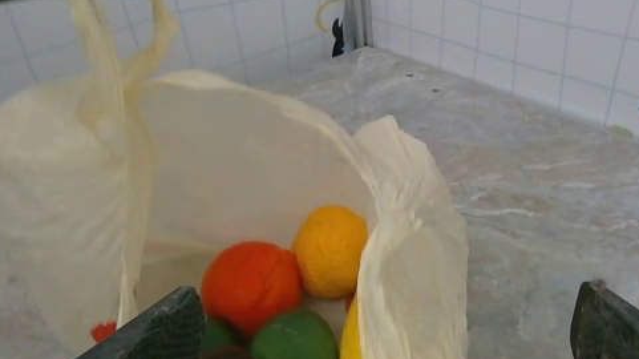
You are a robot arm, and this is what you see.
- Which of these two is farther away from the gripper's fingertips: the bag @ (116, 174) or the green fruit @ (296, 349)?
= green fruit
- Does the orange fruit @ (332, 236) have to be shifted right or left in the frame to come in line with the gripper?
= right
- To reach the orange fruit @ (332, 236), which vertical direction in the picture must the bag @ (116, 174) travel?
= down
